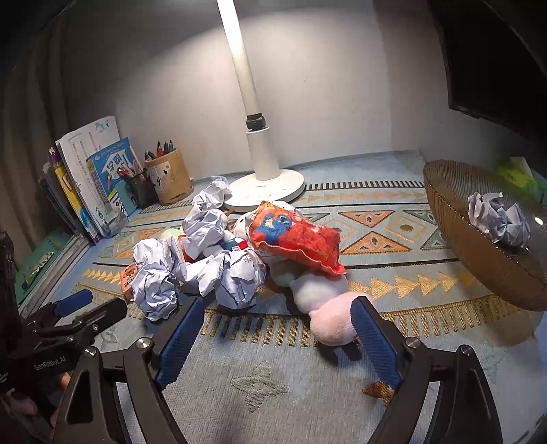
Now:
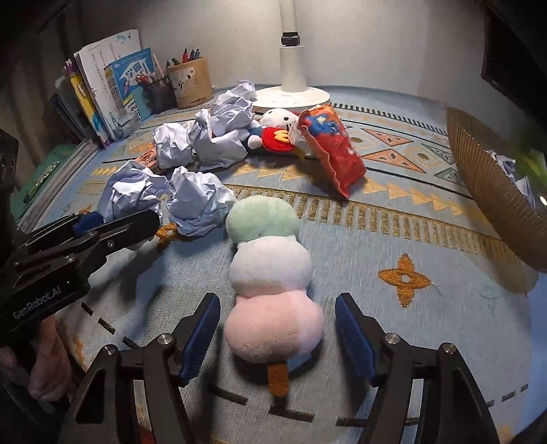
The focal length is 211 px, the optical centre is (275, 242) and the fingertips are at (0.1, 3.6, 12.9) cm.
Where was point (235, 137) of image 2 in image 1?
[209, 256]
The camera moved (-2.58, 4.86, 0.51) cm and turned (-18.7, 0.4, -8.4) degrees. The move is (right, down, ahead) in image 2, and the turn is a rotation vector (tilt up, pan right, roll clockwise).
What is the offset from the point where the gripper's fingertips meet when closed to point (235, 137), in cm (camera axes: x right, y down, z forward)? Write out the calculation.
Match in image 1: (209, 256)
Lens distortion: too large to triangulate
Depth by eye ≈ 19.9 cm
Right of the camera ≈ -4.3 cm
Down from the camera ≈ -11.0 cm
Offset = (right, down, depth) - fingertips = (-4.3, -11.0, 19.9) - (0.1, 3.6, 12.9) = (-4.4, -14.6, 7.0) cm
Would the fingertips close on that exact spot? no
